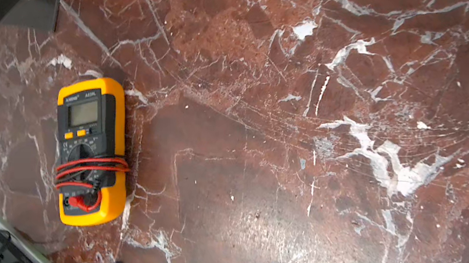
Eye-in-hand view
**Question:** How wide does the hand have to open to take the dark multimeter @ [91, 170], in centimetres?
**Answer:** 7.0

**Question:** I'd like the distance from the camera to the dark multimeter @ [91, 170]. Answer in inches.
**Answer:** 13.3

